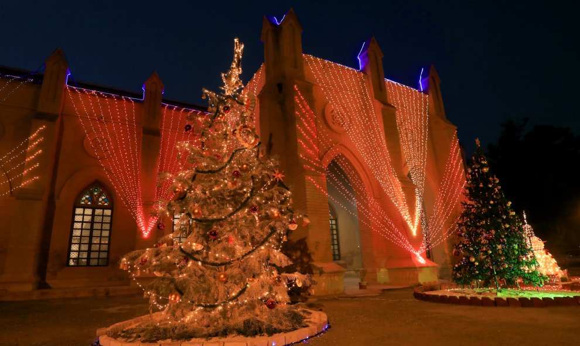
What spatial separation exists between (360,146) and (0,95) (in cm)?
1605

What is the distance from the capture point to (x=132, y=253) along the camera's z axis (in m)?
5.21

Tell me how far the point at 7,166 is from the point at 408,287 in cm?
1672

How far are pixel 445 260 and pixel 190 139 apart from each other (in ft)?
47.3

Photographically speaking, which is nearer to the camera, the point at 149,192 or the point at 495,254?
the point at 495,254

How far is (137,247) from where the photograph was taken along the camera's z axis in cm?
1380

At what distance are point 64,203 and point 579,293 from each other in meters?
18.0

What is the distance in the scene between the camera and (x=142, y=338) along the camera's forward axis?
14.9ft

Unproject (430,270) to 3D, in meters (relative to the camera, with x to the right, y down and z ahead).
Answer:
(5.68, 3.96, 13.23)

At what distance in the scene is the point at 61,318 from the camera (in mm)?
7234

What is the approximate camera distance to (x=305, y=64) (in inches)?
593

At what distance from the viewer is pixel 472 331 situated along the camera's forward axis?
4875mm

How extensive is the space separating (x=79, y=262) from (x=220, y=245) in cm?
1214

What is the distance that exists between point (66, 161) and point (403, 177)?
14993mm

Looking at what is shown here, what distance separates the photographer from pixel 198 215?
5.16 m

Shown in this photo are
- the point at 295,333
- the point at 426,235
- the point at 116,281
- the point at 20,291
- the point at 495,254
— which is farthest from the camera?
the point at 426,235

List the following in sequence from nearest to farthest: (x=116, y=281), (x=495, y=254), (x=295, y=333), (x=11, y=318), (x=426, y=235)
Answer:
(x=295, y=333)
(x=11, y=318)
(x=495, y=254)
(x=116, y=281)
(x=426, y=235)

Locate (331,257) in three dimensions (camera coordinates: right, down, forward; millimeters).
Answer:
(1433, 2947, 11344)

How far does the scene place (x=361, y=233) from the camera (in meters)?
15.4

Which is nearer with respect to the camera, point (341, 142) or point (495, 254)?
point (495, 254)

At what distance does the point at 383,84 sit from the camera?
16234mm

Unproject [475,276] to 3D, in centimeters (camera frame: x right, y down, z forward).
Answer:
(502, 281, 886)

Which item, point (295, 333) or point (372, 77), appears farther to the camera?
point (372, 77)
